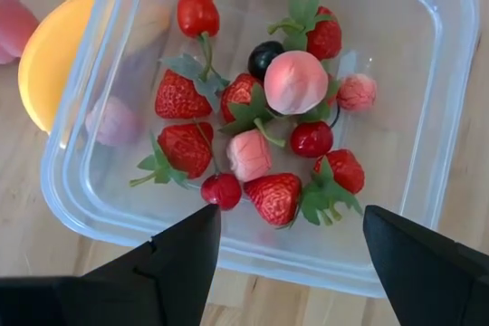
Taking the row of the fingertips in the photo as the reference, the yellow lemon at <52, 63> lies above it.
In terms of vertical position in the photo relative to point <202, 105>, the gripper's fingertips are further down.
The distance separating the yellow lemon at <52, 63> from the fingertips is 13.8 centimeters.
